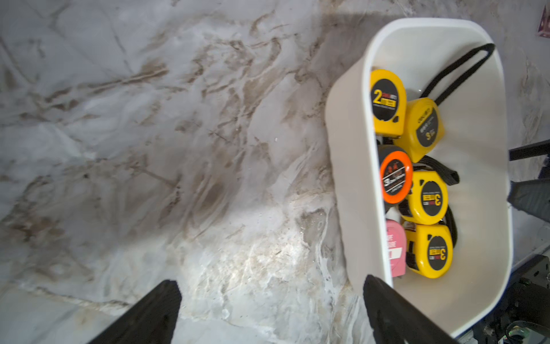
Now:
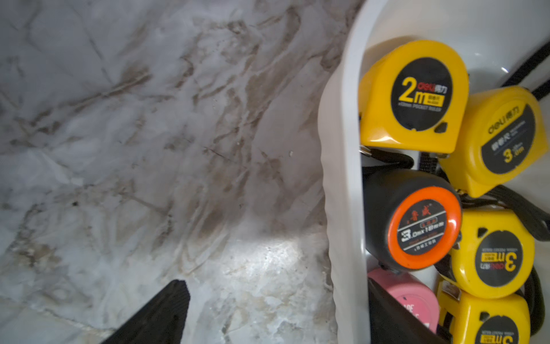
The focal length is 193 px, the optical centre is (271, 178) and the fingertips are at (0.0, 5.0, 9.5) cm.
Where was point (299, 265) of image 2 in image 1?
[283, 227]
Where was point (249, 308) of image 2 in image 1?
[244, 267]
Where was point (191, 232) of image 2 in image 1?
[197, 201]
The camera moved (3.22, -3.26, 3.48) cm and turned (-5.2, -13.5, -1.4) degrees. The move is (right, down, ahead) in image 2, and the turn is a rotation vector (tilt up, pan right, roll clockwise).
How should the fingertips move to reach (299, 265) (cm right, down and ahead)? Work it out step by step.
Match in image 1: (283, 227)
Lens distortion: small
With the camera's turn undone = (283, 227) rotated by (5.2, 13.5, 1.4) degrees = (329, 211)
Shift in y = 211 - 265 = -54 px
Pixels from centre = 211 - 178 = 33 px
Depth = (focal length * move down - pixels from centre * move ahead) / shift = (193 * (-3.26) - 33 * 3.48) / (-54) = (-629.18 - 114.84) / (-54) = -744.02 / (-54) = 13.8 cm
Right of the camera: about 2.0 cm
Down from the camera: about 5.7 cm
Offset = (right, down, depth) - fingertips = (2.0, 5.7, 13.8) - (0.0, 5.0, 9.5) = (2.0, 0.7, 4.3) cm
If I closed now, would that point be between the fingertips? no
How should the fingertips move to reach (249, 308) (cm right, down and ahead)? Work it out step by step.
Match in image 1: (244, 267)
Lens distortion: small
With the camera's turn undone = (244, 267) rotated by (5.2, 13.5, 1.4) degrees = (288, 246)
Shift in y = 246 - 308 = -62 px
Pixels from centre = 246 - 178 = 68 px
Depth = (focal length * move down - pixels from centre * move ahead) / shift = (193 * (-3.26) - 68 * 3.48) / (-62) = (-629.18 - 236.64) / (-62) = -865.82 / (-62) = 14.0 cm
Right of the camera: about -1.6 cm
Down from the camera: about 8.8 cm
Offset = (right, down, depth) - fingertips = (-1.6, 8.8, 14.0) - (0.0, 5.0, 9.5) = (-1.6, 3.8, 4.5) cm
If I closed now, would that point be between the fingertips? no
